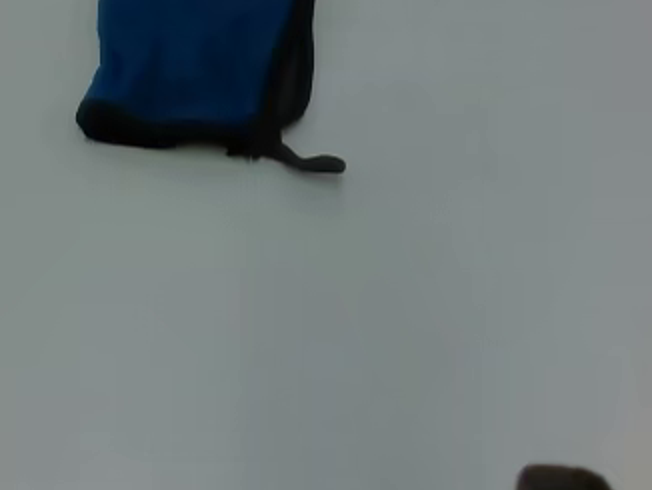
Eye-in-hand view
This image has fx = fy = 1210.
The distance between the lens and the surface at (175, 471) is 49 centimetres.
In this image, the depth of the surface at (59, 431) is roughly 50 centimetres.
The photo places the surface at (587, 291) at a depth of 55 centimetres.
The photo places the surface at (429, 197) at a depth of 57 centimetres.
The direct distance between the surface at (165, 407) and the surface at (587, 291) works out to 19 centimetres.
